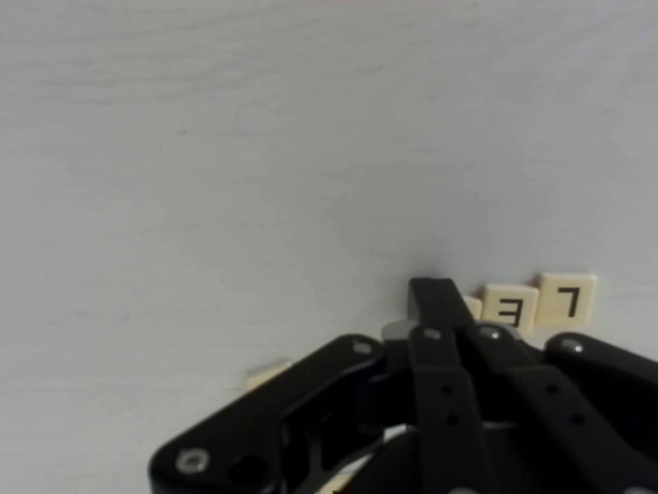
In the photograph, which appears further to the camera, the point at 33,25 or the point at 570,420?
the point at 33,25

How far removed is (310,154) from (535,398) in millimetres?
97

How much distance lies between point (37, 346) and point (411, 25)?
6.66 inches

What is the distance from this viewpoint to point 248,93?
0.15 m

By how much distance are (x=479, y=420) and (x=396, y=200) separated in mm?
87

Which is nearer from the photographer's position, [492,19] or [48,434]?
[492,19]

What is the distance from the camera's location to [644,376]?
106 mm

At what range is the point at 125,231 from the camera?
16.9 cm

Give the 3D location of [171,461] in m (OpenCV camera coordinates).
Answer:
(-0.027, 0.036, 0.086)

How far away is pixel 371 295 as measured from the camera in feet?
0.57

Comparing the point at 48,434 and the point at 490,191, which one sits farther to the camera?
the point at 48,434

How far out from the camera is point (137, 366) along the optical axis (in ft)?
0.62

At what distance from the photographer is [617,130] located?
0.15 metres

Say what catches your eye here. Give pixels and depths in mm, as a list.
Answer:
- tabletop (177, 179): 162 mm

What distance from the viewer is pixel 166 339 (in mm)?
184

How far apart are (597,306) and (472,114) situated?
8.2cm

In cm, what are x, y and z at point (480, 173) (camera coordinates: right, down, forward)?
(4.8, -2.3, 15.8)

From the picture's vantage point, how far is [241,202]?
164mm
